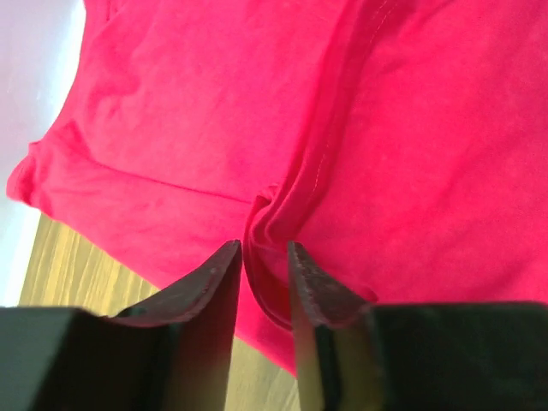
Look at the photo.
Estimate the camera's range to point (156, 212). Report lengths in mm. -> 227 millimeters, roughly.
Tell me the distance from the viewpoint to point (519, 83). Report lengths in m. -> It's roughly 0.139 meters from the lens.
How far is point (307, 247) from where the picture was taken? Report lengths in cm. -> Looks like 16.8 centimeters.
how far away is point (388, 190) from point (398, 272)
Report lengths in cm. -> Roughly 3.8 centimeters in a straight line.
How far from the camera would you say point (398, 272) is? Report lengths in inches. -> Around 6.0 inches.
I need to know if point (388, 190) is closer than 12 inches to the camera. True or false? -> True
